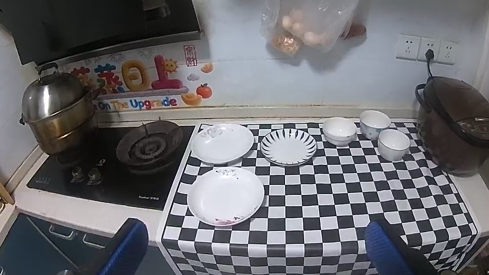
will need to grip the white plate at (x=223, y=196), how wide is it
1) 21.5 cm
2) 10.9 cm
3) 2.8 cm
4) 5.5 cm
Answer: 1
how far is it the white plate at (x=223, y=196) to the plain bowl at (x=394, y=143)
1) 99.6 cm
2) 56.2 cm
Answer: 2
